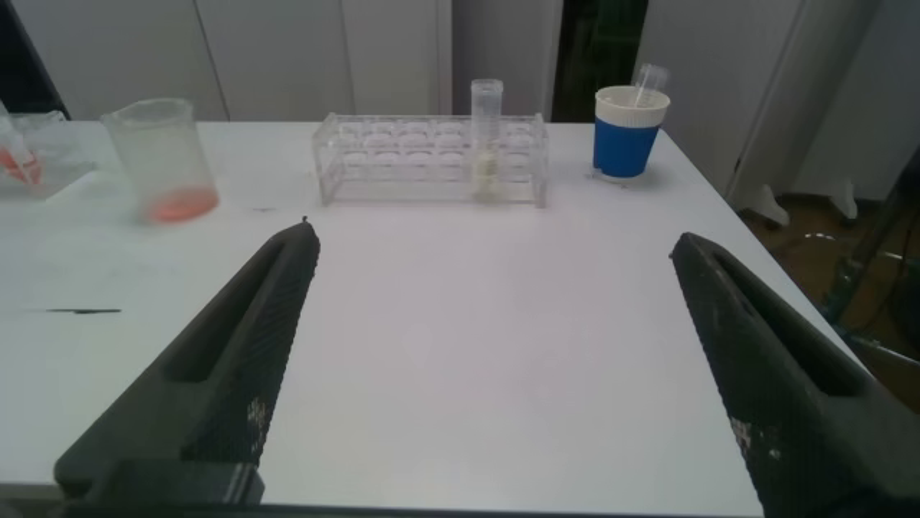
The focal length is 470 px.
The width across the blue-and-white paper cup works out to 6.3 cm.
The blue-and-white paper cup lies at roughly 48.8 cm from the camera.
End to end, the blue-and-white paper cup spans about 9.9 cm.
